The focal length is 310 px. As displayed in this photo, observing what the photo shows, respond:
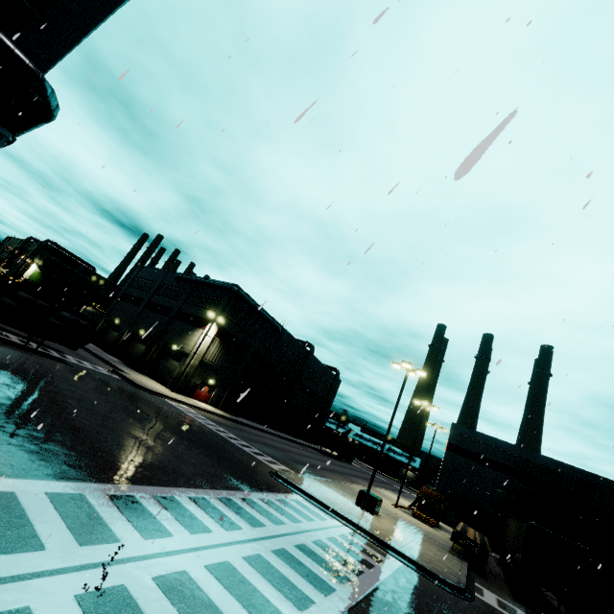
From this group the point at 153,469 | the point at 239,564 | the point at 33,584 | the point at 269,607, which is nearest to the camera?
the point at 33,584

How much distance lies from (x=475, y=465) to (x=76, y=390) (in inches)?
1568

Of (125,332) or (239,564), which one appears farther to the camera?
(125,332)

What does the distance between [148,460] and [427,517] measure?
87.7 ft

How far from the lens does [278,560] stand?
8406 mm

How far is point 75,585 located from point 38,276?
314ft

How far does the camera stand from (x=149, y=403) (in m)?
22.6

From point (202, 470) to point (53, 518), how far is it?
7777 mm

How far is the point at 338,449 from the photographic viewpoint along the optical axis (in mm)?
57906

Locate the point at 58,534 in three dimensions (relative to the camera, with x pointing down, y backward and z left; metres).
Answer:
(4.07, -5.48, 4.45)

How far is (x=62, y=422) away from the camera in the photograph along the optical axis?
10852mm

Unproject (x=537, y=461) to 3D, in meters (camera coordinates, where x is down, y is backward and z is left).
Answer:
(16.86, -33.41, -25.11)

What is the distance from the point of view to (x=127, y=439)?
1229cm

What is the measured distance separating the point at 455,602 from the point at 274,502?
25.7ft

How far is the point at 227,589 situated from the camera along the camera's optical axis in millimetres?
6215

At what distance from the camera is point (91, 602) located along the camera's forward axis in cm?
450

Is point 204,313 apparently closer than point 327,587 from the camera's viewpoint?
No

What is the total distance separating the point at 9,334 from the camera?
913 inches

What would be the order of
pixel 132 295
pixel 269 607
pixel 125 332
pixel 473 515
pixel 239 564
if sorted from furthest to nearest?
pixel 132 295
pixel 125 332
pixel 473 515
pixel 239 564
pixel 269 607

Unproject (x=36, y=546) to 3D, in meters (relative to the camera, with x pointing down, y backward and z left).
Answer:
(3.91, -5.02, 4.41)

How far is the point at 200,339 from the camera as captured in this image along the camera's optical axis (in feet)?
123

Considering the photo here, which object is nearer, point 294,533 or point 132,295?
point 294,533

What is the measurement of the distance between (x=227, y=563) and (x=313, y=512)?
879cm
